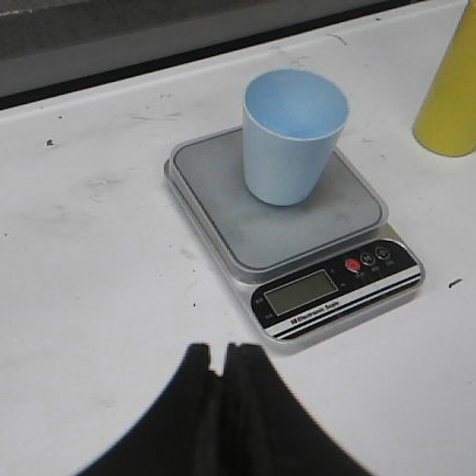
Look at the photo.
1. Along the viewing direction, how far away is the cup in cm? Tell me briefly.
Along the camera's viewing axis, the cup is 44.2 cm out.
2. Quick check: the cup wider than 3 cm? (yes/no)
Yes
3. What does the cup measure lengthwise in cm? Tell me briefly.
The actual length of the cup is close to 9.8 cm.
